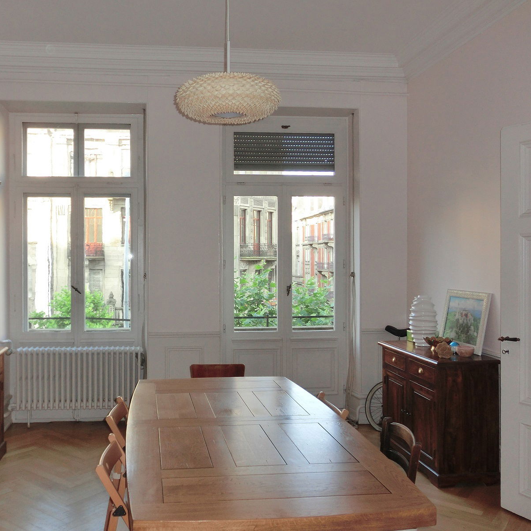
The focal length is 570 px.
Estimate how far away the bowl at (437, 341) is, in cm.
448.1
